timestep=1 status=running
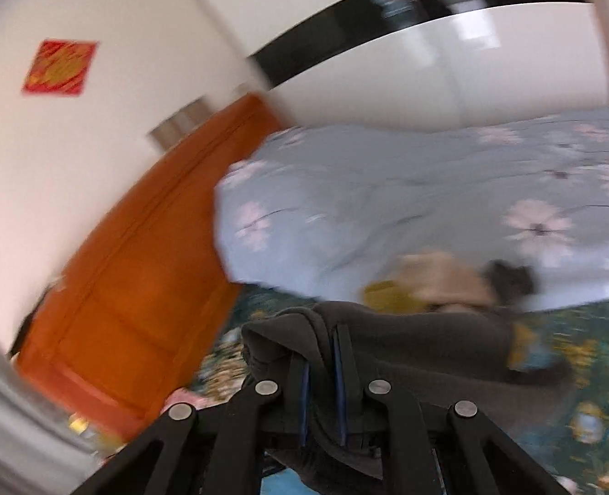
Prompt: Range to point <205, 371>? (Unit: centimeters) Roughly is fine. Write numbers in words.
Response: one hundred one centimetres

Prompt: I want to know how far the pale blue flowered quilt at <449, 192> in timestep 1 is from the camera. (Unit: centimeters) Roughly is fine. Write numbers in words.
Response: eighty-three centimetres

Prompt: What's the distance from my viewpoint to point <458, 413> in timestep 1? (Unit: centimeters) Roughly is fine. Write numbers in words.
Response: six centimetres

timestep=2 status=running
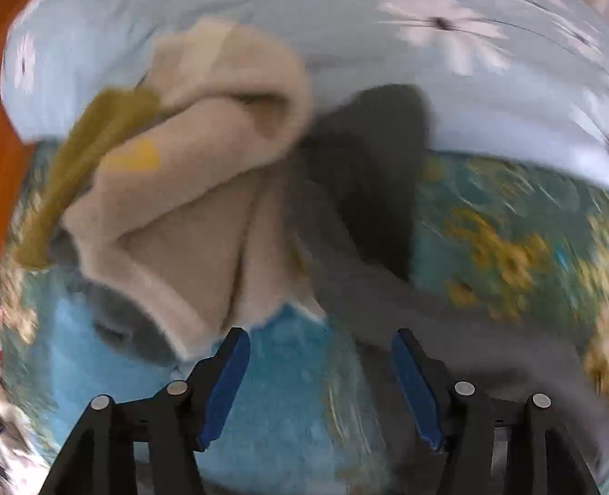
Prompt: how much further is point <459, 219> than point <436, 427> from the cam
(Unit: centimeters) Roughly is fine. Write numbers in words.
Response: twenty-one centimetres

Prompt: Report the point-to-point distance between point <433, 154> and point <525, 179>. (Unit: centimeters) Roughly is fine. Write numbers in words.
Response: thirteen centimetres

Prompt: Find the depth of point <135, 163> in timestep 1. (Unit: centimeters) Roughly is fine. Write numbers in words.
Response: one hundred eleven centimetres

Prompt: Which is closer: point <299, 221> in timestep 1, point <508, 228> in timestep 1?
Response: point <508, 228> in timestep 1

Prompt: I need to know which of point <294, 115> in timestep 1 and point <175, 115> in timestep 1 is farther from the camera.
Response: point <294, 115> in timestep 1

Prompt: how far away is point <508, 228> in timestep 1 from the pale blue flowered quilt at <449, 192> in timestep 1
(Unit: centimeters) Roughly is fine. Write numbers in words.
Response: twenty-six centimetres

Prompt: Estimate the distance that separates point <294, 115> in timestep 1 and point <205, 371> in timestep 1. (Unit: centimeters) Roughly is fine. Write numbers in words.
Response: one hundred sixty-three centimetres

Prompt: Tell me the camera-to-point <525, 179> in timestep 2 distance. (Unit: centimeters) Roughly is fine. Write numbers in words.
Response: twenty-six centimetres

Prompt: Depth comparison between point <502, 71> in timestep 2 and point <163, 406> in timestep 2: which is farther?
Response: point <502, 71> in timestep 2

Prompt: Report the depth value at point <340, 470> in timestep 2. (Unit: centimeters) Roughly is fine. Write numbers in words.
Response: twenty-three centimetres

